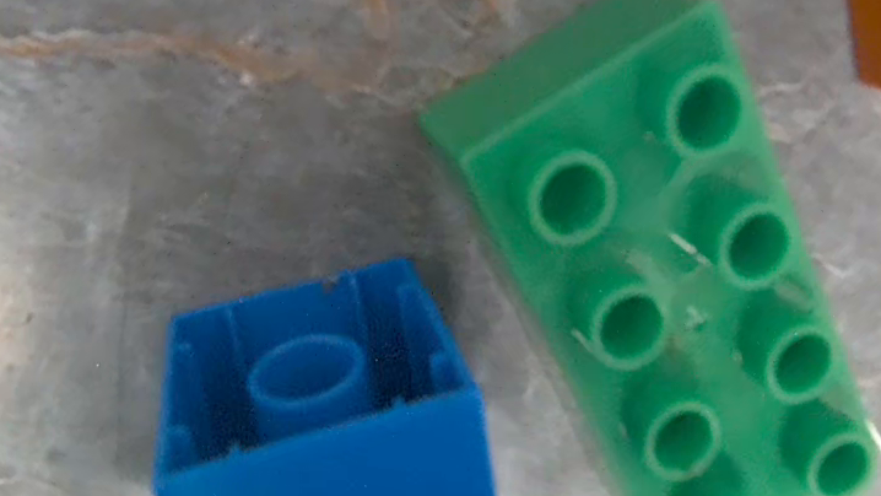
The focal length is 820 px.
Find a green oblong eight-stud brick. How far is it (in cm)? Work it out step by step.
Pixel: (658, 278)
Endpoints: (550, 349), (796, 216)
Span in the image = √((796 − 550)² + (349 − 216)²) = 280 px
Actual span ≈ 3.0 cm
Depth = focal length × actual span / span in the image = 820 × 3.0 / 280 = 8.8 cm
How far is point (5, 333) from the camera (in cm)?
10.0
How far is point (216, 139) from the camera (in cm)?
9.9
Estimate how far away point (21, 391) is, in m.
0.103
